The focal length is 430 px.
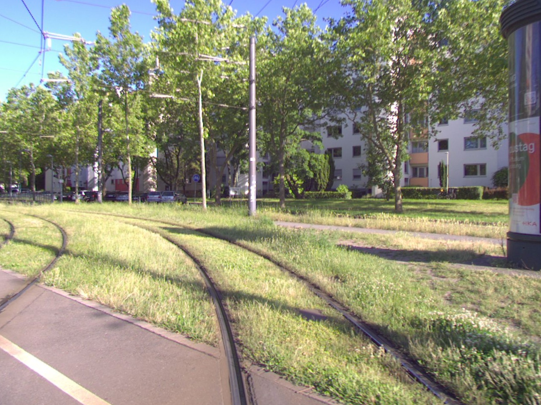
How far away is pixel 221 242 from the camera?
10251 mm

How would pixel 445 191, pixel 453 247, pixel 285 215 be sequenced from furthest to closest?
pixel 445 191, pixel 285 215, pixel 453 247

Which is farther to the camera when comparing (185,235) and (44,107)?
(44,107)

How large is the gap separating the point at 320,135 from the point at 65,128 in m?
30.2

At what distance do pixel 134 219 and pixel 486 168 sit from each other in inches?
1668

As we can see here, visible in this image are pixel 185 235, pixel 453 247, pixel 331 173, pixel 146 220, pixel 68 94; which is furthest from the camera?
pixel 331 173

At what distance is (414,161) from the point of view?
159 ft

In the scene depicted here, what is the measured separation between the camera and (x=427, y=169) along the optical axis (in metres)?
51.2

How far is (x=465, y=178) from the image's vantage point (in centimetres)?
4450

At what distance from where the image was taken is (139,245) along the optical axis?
978 centimetres

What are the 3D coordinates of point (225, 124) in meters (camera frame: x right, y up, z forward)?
(-3.76, 6.28, 35.31)

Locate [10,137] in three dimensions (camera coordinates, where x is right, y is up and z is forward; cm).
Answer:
(-3404, 825, 5565)

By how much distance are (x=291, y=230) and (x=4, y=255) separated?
22.3ft

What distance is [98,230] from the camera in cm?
1269

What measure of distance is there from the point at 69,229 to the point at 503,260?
11901 mm

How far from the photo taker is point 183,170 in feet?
243

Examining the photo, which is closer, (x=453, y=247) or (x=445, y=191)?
(x=453, y=247)

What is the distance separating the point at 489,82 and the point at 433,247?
58.7ft

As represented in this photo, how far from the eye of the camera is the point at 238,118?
34.4 metres

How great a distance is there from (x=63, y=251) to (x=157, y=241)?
2.03 m

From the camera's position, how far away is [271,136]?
3620 cm

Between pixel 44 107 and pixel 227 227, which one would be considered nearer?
pixel 227 227

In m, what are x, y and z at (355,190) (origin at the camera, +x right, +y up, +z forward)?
(9.91, 1.34, 49.47)
